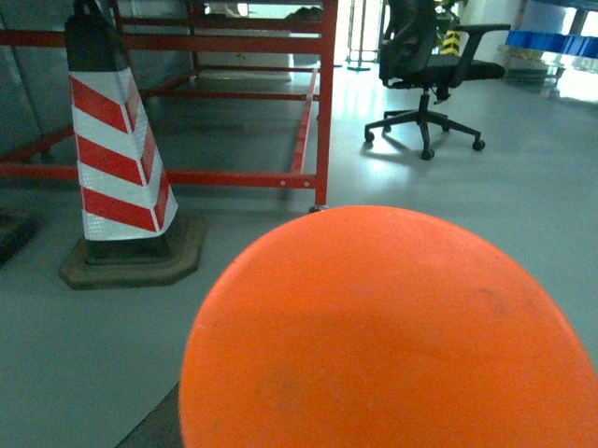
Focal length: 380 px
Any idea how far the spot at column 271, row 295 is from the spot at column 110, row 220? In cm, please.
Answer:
Estimated: 103.1 cm.
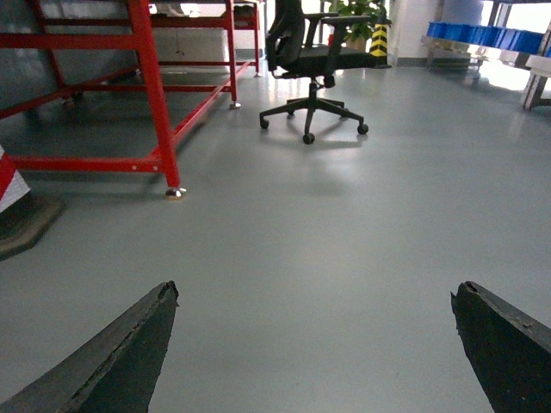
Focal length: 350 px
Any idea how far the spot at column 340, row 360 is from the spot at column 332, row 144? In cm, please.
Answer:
Estimated: 134.3 cm.
